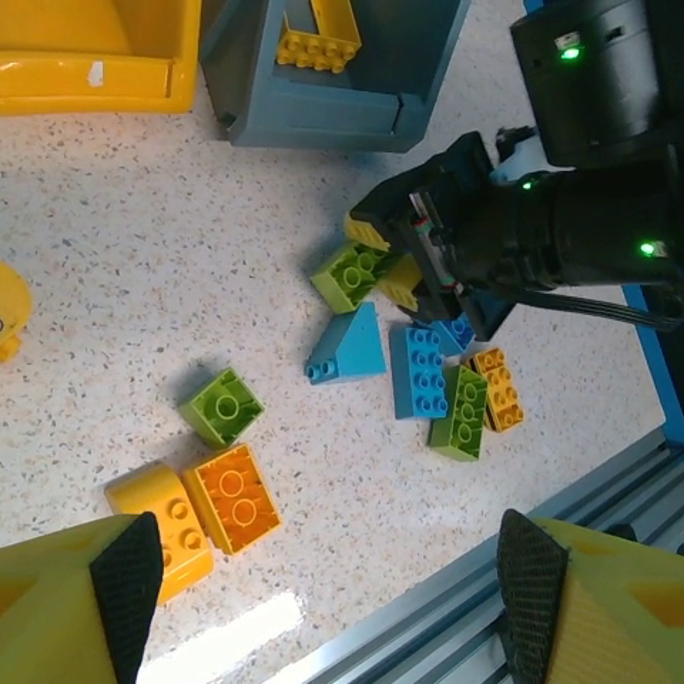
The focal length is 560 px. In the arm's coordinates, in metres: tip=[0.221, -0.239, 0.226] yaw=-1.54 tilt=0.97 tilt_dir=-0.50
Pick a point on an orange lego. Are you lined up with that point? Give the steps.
Orange lego: pixel (238, 495)
Spot straight below the gripper: (64, 528)
Offset right in the picture ≈ 0.077 m
Offset up in the picture ≈ 0.017 m
Picture right, in the arm's axes = (cos(yaw), sin(yaw)) = (cos(-1.54), sin(-1.54)) = (0.031, -1.000)
Picture up, in the arm's axes = (-sin(yaw), cos(yaw)) = (1.000, 0.031)
Move = offset right × picture right + offset up × picture up = 0.077 × (0.031, -1.000) + 0.017 × (1.000, 0.031) = (0.019, -0.076) m
New position = tip + move = (0.221, -0.239) + (0.019, -0.076) = (0.240, -0.315) m
Distance to move = √(0.019² + (-0.076)²) = 0.078 m
Lined up (within 0.02 m)? 0.078 ≥ 0.02, so no
